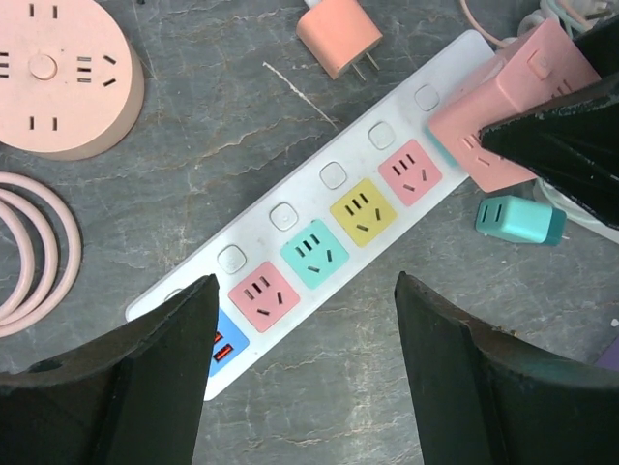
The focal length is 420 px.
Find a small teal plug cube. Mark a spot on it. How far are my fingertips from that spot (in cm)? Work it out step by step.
Where the fingertips would meet: at (307, 286), depth ≈ 14.9 cm
Small teal plug cube: at (518, 221), depth ≈ 28.0 cm
Ahead = object depth - fingertip depth = 28.0 - 14.9 = 13.1 cm
Right of the fingertips ≈ 14.0 cm
Down from the fingertips ≈ -2.7 cm
Total distance = √(ahead² + right² + down²) = √(13.1² + 14.0² + (-2.7)²) = 19.4 cm
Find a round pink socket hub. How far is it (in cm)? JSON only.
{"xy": [43, 73], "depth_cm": 24.3}
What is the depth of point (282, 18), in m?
0.295
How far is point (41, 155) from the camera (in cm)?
25.6
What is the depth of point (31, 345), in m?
0.272
